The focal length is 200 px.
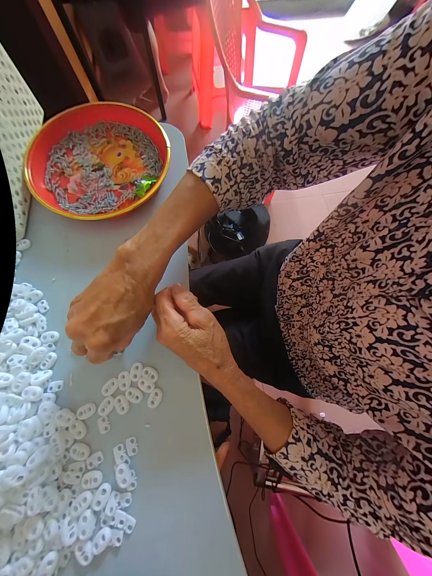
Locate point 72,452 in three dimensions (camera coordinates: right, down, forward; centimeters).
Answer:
(-16.6, 19.0, 22.6)

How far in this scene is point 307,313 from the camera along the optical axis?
1.117 ft

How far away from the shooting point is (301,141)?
205 millimetres

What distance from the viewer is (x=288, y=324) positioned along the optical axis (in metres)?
0.38

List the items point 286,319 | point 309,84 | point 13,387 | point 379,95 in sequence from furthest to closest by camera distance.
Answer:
point 286,319, point 13,387, point 309,84, point 379,95

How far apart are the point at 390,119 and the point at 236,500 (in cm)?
117.4

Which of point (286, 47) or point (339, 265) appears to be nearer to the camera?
point (339, 265)

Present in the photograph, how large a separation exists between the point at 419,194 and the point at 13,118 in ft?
1.73

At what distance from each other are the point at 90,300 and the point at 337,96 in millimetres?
285

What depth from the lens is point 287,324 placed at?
384 millimetres

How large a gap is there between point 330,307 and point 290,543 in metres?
0.89

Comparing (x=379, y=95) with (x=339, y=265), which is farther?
(x=339, y=265)

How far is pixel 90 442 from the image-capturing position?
0.760 feet

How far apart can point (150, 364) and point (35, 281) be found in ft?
0.68

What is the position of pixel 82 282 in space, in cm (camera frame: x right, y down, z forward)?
(-20.0, -0.8, 29.2)

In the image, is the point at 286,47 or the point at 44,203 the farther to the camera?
the point at 286,47

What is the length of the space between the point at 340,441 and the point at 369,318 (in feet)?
0.54

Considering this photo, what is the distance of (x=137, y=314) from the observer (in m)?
0.20

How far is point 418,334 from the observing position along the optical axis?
0.17 meters

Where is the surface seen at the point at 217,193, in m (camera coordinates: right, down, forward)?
(0.002, -0.105, 0.217)

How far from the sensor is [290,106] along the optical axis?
0.19m

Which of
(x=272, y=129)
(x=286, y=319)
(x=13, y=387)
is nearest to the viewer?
(x=272, y=129)

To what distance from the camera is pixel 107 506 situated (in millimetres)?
212
